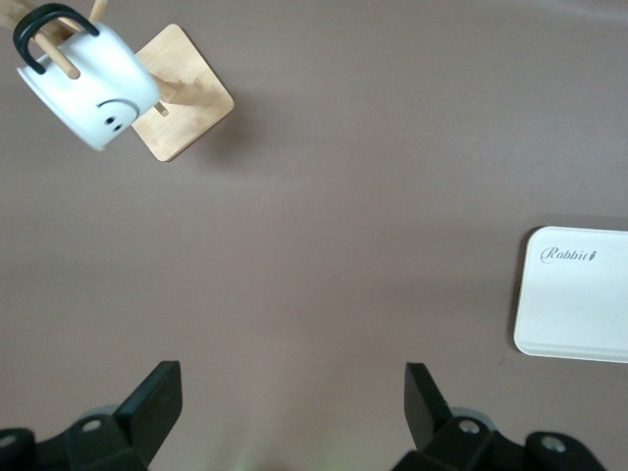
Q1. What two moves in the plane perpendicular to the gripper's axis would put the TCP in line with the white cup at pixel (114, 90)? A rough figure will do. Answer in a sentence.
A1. To center the white cup at pixel (114, 90) on the tool axis, the gripper moves 16 cm left and 18 cm up.

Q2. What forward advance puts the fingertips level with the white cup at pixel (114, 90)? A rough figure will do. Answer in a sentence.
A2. Counting only the direction the gripper points, the white cup at pixel (114, 90) is ahead of the jaw tips by 18 cm.

